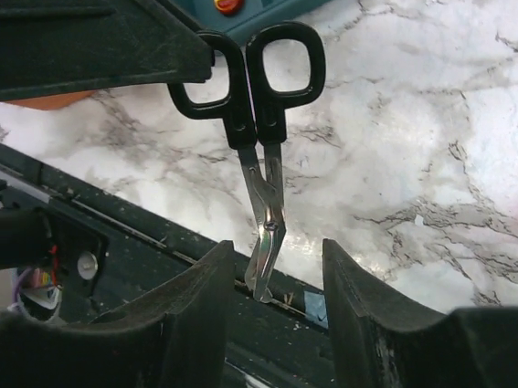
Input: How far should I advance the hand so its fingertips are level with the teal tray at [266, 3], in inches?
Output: Roughly 8.3 inches.
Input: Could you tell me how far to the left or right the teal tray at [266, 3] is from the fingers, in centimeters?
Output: 1.2 centimeters to the left.
